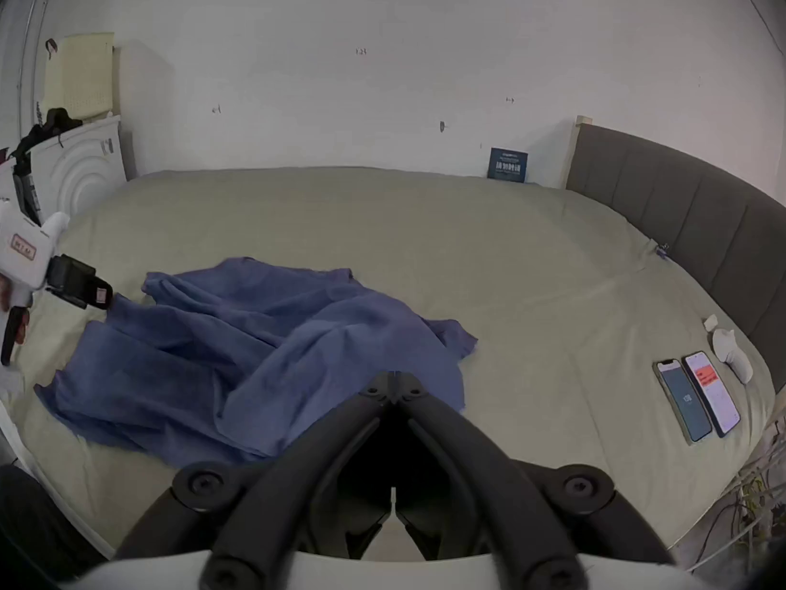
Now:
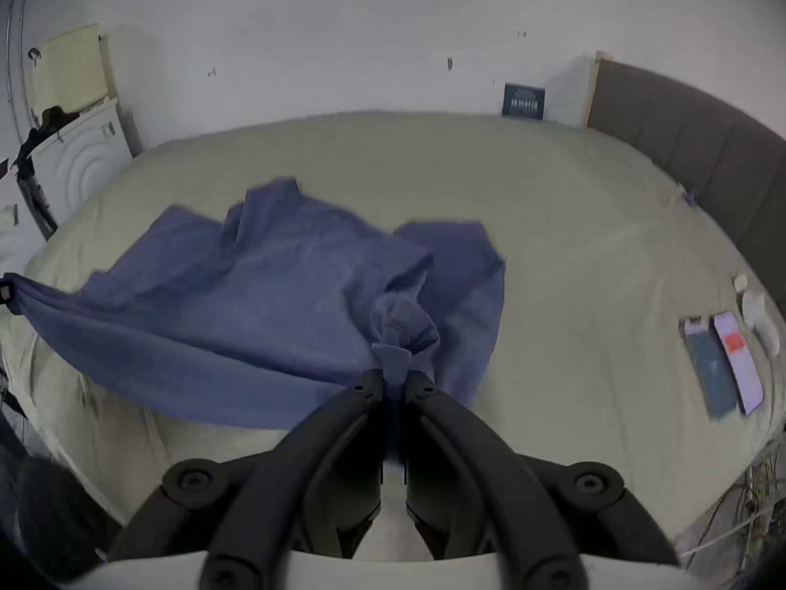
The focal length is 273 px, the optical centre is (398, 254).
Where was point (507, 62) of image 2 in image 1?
[494, 127]
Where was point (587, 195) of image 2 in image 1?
[567, 254]
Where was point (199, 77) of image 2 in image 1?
[202, 110]
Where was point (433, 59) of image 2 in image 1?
[425, 121]
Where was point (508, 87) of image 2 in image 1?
[494, 150]
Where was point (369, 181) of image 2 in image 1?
[371, 238]
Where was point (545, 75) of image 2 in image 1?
[528, 140]
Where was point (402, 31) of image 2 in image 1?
[400, 92]
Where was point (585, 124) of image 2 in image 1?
[564, 186]
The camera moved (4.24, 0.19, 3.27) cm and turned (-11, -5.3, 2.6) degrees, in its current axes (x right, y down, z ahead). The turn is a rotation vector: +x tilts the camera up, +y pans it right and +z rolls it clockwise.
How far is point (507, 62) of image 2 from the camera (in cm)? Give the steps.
Match in image 1: (494, 127)
Lens distortion: too large to triangulate
Depth by eye ≈ 82.2 cm
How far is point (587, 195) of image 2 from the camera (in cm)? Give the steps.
Match in image 1: (567, 254)
Lens distortion: too large to triangulate
Depth by eye ≈ 41.3 cm
